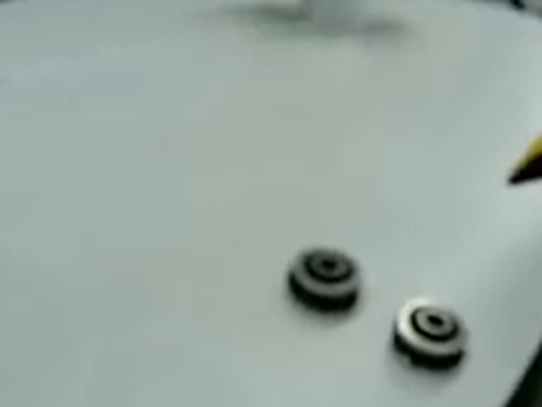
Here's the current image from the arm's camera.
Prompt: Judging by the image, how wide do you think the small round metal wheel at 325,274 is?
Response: ~4.1 cm

